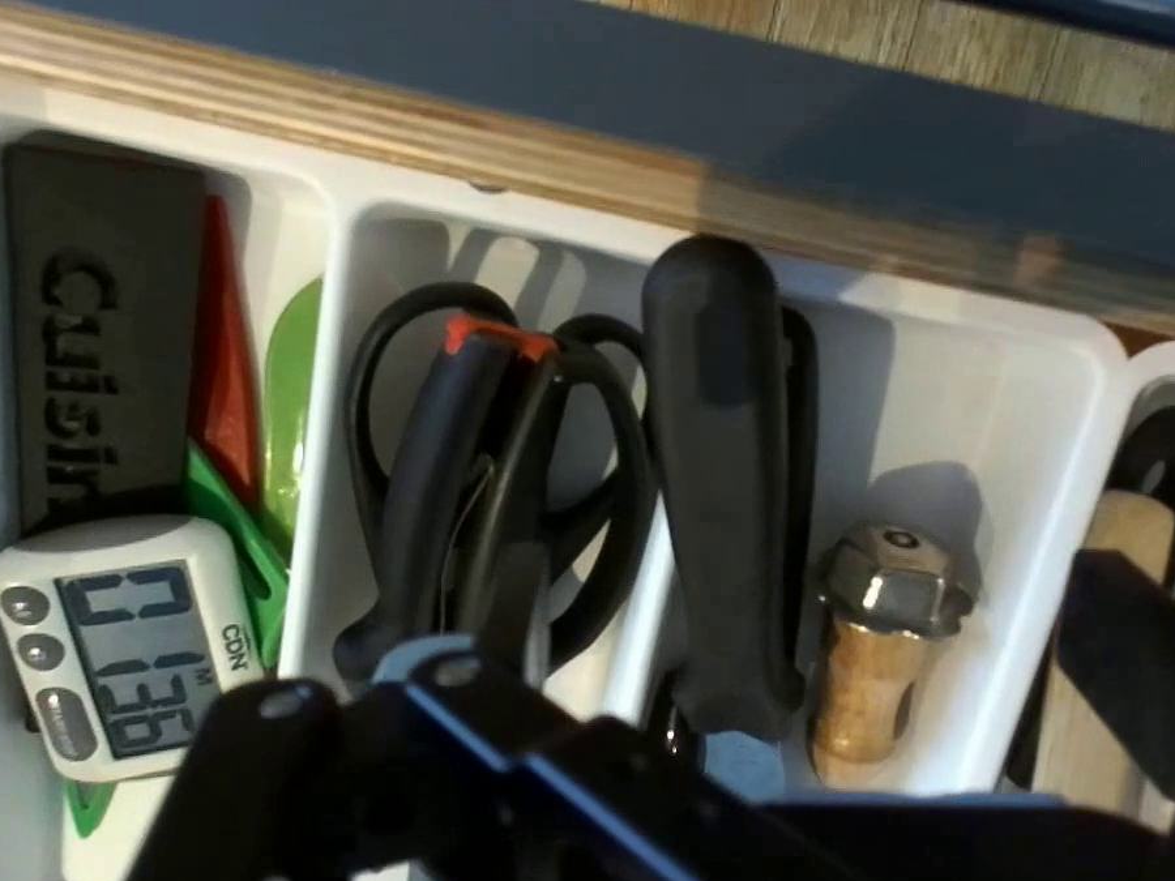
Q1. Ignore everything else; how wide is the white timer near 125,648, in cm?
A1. 6.2 cm.

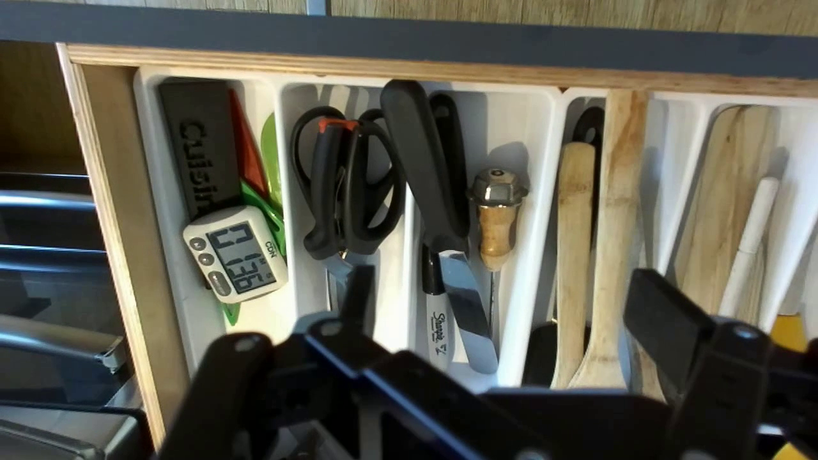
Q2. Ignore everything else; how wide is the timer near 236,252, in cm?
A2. 6.4 cm.

